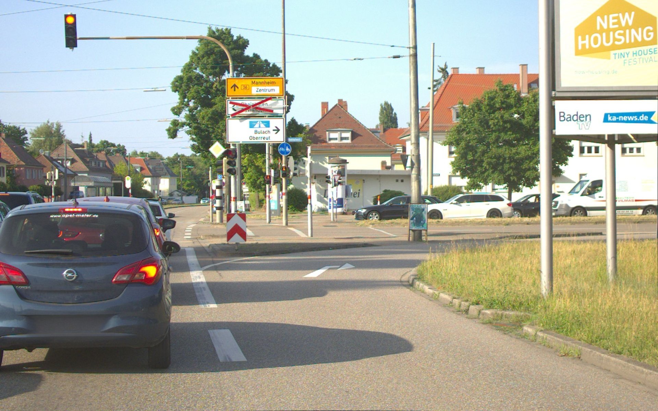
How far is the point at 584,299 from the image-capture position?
15.3 meters

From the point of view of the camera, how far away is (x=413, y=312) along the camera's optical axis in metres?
16.0

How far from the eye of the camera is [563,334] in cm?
1260

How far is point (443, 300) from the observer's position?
17793 millimetres

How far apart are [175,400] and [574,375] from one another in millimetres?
3705

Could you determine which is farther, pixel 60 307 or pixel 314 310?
pixel 314 310

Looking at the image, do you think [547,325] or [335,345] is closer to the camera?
[335,345]

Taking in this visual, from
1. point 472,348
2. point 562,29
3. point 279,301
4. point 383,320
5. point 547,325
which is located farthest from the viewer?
point 279,301

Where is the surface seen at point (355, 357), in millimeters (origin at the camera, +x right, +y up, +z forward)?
(275, -1506, 11402)

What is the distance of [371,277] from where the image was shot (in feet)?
75.3

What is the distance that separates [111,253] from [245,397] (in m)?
1.78

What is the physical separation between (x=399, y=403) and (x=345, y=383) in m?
1.01

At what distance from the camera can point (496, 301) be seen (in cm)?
1578

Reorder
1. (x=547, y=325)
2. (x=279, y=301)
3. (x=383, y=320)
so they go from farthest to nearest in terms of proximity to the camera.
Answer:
(x=279, y=301)
(x=383, y=320)
(x=547, y=325)

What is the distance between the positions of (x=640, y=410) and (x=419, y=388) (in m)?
1.81

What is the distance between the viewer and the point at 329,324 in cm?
1444

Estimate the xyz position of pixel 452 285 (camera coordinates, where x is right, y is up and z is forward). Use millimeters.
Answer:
(1998, -1332, 18661)

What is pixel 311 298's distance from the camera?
17.8 m

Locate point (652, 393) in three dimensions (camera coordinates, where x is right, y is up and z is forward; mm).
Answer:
(2675, -1571, 9659)

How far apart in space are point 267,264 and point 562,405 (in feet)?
58.8

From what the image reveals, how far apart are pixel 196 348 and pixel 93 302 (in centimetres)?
242

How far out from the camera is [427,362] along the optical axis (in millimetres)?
11130

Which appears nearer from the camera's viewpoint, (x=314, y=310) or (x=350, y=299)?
(x=314, y=310)
